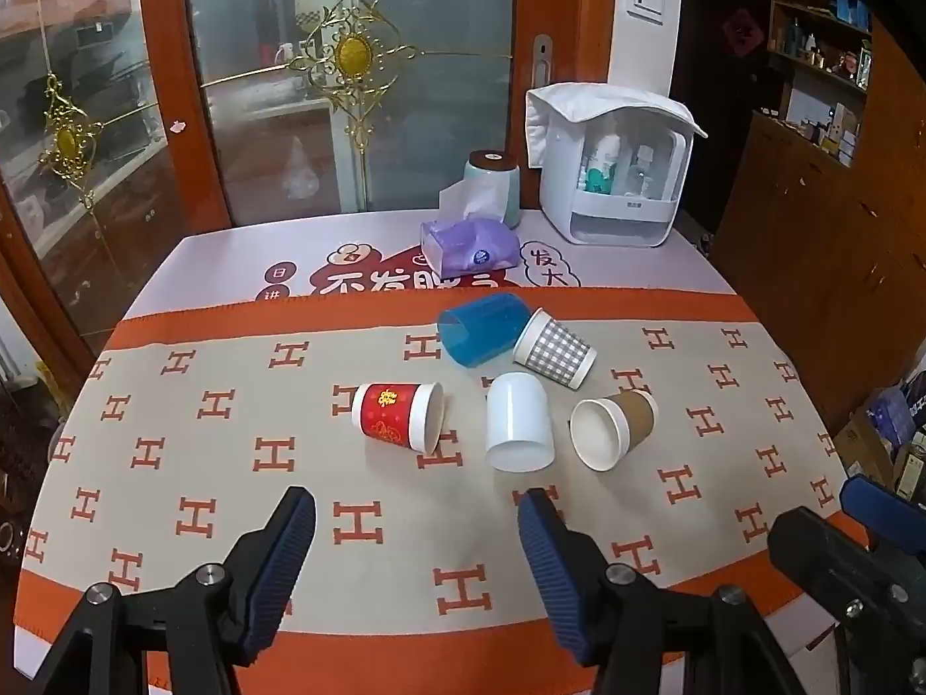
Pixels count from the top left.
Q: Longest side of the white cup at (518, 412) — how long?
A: 10.3 centimetres, roughly.
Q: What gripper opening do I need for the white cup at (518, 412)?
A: Something like 6.3 centimetres.
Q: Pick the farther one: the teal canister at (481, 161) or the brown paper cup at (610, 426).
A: Looks like the teal canister.
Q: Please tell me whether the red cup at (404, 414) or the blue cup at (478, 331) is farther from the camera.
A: My answer is the blue cup.
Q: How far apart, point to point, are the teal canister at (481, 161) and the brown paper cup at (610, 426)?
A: Straight line: 53.0 centimetres.
